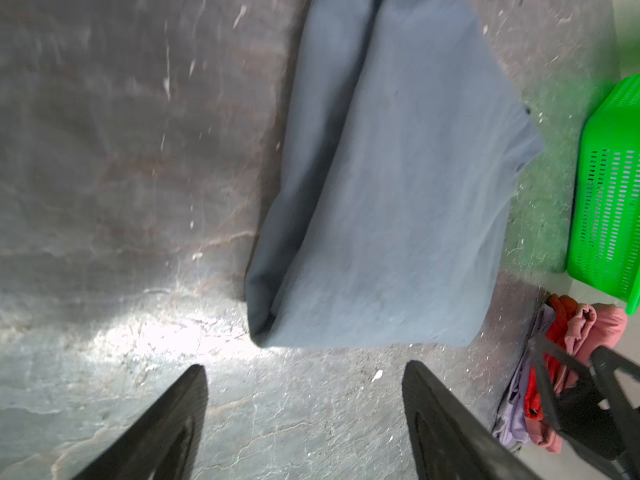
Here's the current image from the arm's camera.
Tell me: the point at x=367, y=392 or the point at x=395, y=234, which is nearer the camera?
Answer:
The point at x=395, y=234
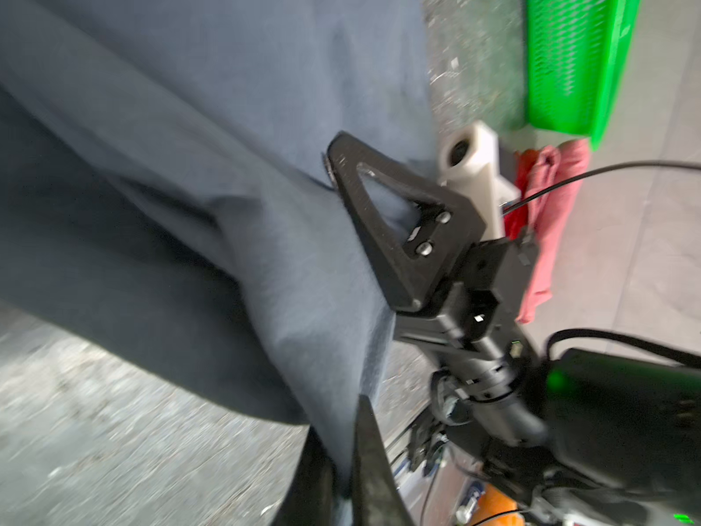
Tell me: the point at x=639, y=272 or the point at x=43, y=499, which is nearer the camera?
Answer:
The point at x=43, y=499
